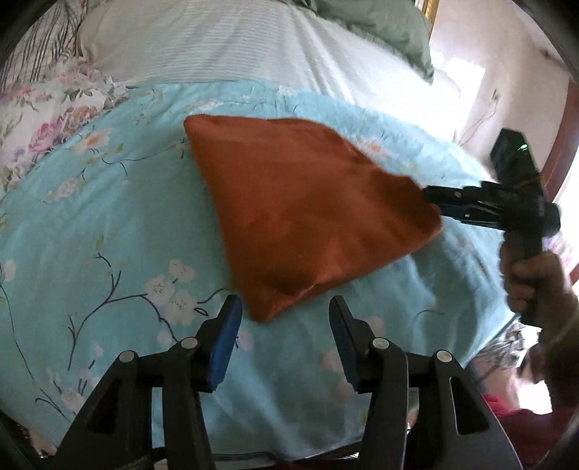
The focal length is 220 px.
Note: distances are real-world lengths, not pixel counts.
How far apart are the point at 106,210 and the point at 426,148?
0.723 m

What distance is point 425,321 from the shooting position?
18.7 centimetres

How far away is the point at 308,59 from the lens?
474 millimetres

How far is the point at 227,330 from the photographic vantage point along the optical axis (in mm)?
94

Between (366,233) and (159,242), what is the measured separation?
0.190 metres

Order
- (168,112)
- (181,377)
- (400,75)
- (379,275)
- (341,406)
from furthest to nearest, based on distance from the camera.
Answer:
(400,75), (168,112), (379,275), (341,406), (181,377)

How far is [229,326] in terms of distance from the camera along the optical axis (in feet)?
0.323

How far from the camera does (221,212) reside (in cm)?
17.9

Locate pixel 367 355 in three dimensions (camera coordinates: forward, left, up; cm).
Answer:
(7.3, -3.1, -4.2)

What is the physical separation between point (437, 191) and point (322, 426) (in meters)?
0.246

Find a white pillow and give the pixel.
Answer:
(203, 40)

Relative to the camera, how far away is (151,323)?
132mm

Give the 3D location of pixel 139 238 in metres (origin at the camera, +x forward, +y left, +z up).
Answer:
(0.178, 0.136, 0.004)

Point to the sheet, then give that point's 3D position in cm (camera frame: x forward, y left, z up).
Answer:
(109, 224), at (17.8, 18.1, 1.9)

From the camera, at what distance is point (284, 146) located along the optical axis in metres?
0.269

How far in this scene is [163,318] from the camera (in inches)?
5.40

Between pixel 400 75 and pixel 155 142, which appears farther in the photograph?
pixel 400 75

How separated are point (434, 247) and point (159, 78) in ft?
2.373

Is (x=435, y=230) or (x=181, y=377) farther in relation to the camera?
(x=435, y=230)
